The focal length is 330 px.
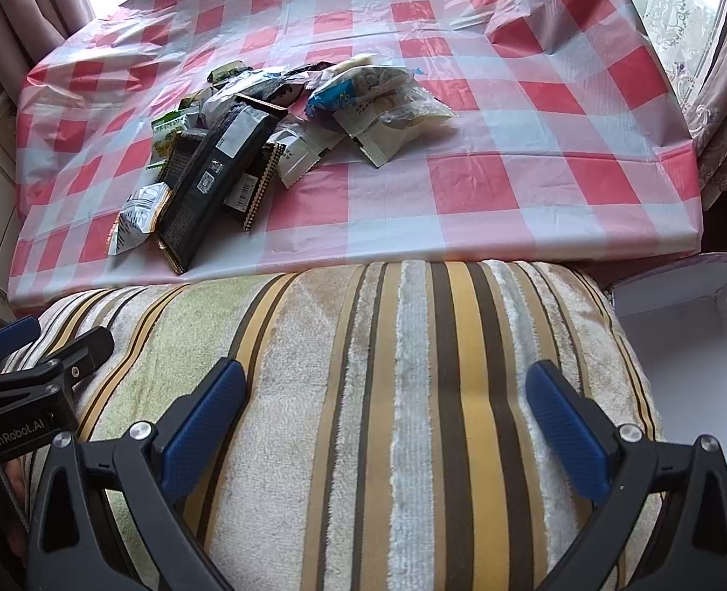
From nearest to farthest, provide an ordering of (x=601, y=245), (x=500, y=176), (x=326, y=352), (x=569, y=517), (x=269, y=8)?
1. (x=569, y=517)
2. (x=326, y=352)
3. (x=601, y=245)
4. (x=500, y=176)
5. (x=269, y=8)

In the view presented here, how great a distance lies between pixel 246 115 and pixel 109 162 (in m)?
0.265

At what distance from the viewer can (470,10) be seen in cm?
29.7

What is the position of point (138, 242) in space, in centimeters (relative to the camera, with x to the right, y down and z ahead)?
(-18.9, -3.9, 22.9)

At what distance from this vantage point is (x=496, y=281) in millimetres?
142

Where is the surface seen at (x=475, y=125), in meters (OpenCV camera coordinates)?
(0.089, -0.136, 0.231)

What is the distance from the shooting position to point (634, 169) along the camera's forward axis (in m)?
0.195

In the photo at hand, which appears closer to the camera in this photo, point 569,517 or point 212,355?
point 569,517

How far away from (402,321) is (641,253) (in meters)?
0.195

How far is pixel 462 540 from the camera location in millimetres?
68

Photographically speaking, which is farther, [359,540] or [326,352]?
[326,352]

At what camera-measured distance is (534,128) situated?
22.4 cm

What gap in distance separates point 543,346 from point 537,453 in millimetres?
44

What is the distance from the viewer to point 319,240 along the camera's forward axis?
20.3cm

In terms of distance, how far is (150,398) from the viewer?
0.110 meters

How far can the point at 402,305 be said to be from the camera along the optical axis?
0.426 ft

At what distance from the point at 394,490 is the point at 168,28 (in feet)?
2.327

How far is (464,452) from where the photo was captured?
87mm

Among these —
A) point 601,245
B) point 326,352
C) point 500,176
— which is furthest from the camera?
point 500,176

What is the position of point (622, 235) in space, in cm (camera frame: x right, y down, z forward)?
(17.5, -3.7, 17.3)

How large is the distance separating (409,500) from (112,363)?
146 millimetres

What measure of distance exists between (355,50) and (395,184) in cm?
23.2

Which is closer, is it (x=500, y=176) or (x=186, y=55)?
(x=500, y=176)
